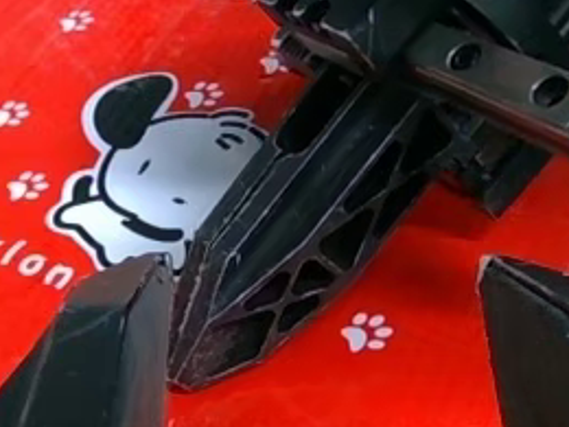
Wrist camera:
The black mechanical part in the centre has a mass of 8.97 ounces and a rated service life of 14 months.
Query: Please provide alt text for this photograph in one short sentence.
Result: A black mechanical part rests over a red surface printed with a cartoon dog and white paw prints.
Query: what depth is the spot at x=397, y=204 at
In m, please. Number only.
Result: 0.176
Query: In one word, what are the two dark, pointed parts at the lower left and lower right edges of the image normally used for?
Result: Grasping
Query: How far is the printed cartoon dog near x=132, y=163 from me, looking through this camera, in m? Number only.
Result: 0.225
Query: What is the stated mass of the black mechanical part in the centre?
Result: 8.97 ounces
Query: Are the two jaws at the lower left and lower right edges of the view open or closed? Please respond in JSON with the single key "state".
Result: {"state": "open"}
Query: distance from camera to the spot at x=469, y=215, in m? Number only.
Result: 0.190
